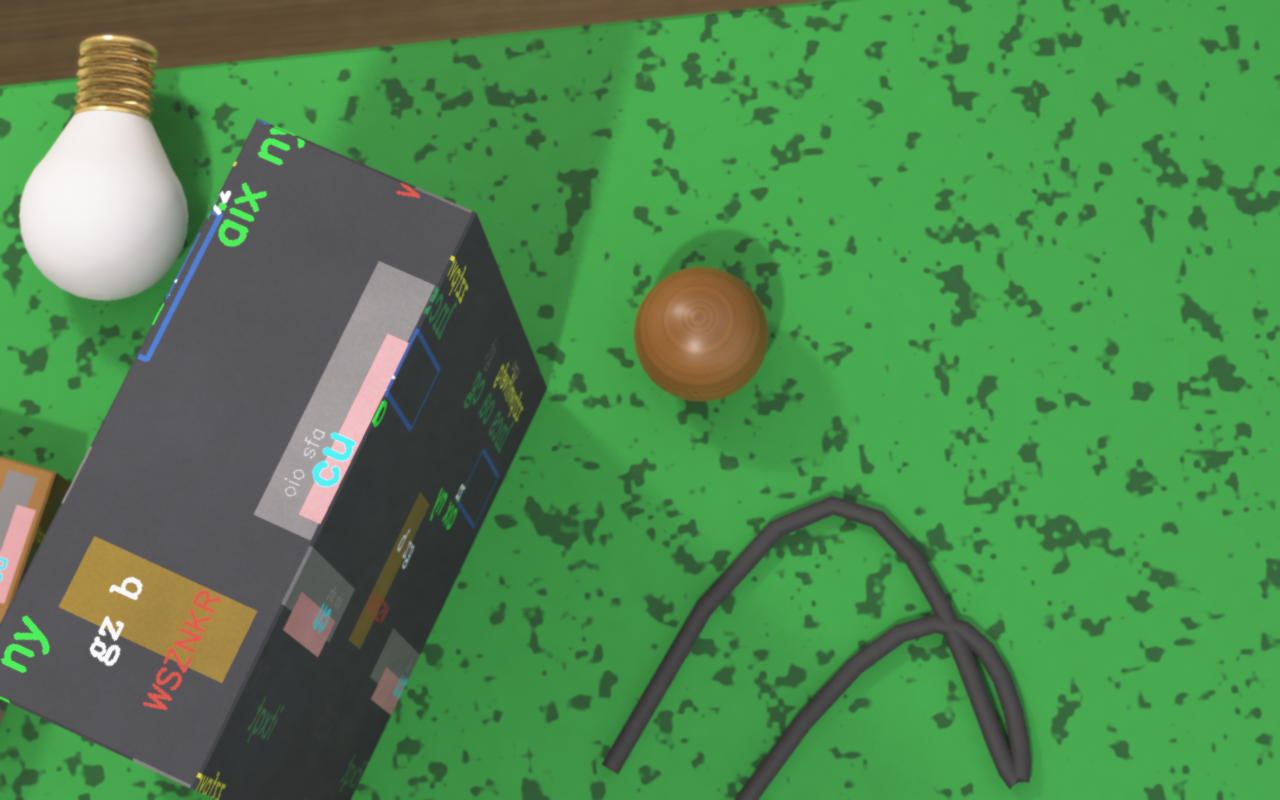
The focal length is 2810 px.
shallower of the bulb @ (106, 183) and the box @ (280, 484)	box
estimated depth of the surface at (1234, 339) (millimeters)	901
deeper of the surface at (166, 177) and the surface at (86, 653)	surface at (166, 177)
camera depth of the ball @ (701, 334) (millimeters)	869
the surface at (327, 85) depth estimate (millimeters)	939
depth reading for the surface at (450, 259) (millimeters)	716
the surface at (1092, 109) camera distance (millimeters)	921
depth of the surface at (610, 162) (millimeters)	927
